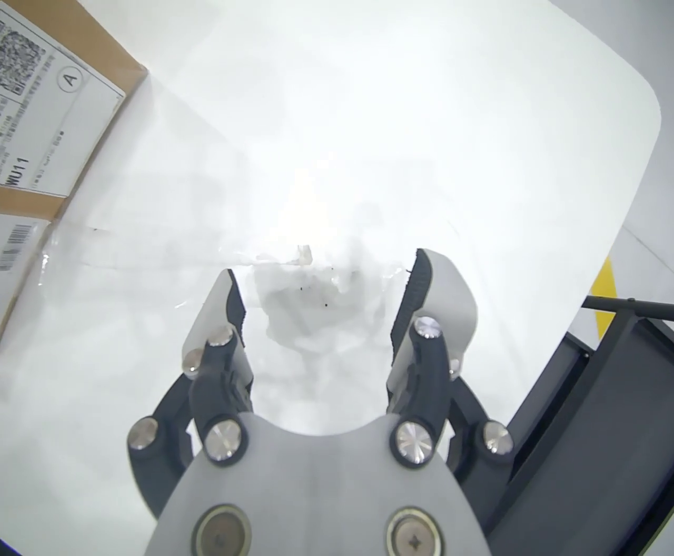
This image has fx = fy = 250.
lens-to-white bench @ 422,131 distance ... 14.5 cm
lens-to-spot at 459,65 distance ... 14.2 cm
lens-to-spot at 369,37 distance ... 14.1 cm
